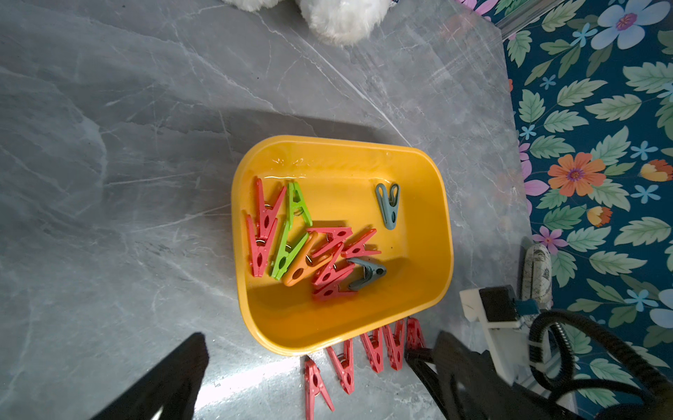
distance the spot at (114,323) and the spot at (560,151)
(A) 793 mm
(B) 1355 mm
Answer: A
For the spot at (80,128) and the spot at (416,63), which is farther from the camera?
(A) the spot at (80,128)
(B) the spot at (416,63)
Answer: B
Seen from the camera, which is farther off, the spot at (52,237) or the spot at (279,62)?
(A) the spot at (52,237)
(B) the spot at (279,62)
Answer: B
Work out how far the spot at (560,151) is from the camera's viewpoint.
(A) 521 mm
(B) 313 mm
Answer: A
